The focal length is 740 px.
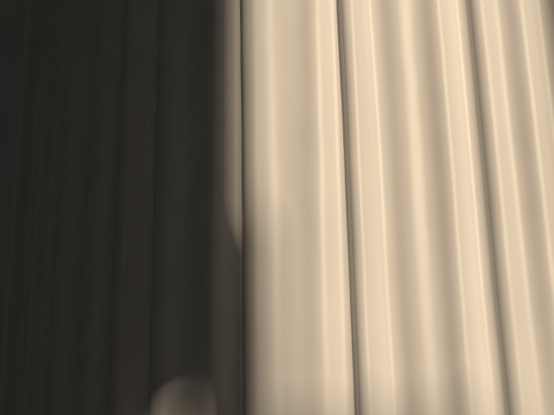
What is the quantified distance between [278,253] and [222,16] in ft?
4.90

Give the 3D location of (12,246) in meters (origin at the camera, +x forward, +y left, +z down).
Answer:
(4.38, 1.60, 0.24)

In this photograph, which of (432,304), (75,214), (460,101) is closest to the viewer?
(432,304)

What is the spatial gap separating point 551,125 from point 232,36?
1.85 meters

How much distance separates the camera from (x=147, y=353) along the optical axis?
4005 mm

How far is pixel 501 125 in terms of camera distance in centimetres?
360

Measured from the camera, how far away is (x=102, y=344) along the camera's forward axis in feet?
13.3

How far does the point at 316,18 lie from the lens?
415 cm

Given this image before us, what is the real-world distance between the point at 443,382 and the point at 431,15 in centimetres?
185

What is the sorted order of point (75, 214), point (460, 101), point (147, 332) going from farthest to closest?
point (75, 214) → point (147, 332) → point (460, 101)

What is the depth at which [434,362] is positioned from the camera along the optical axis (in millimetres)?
3391

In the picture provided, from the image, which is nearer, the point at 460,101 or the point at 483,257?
the point at 483,257

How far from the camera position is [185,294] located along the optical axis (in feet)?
12.9

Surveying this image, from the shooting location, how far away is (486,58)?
3712 millimetres

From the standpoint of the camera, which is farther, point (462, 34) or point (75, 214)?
point (75, 214)

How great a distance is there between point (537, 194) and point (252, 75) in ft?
5.36

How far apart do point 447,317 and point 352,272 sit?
507mm

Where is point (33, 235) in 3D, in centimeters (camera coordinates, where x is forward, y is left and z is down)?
(435, 146, 16)

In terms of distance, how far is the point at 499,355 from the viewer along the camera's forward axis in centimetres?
333

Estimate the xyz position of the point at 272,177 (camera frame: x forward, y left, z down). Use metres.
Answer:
(3.96, 0.03, -0.16)

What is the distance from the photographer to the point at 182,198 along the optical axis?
4122 millimetres

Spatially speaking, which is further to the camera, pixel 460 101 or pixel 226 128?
pixel 226 128

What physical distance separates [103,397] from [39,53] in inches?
92.2
